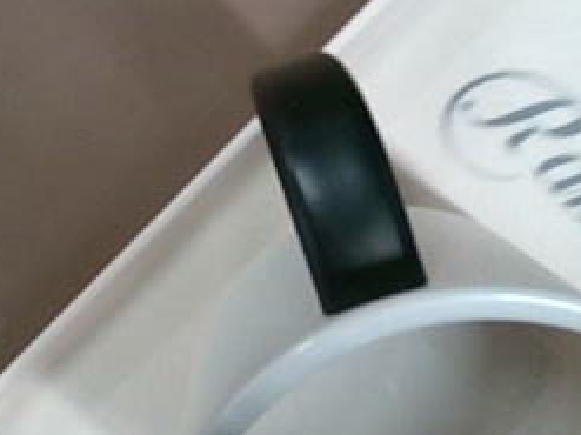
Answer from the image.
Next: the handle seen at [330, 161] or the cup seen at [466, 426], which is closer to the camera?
The handle.
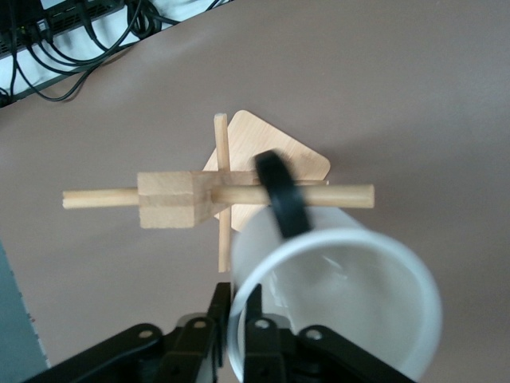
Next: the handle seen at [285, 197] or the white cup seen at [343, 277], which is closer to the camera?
The handle.
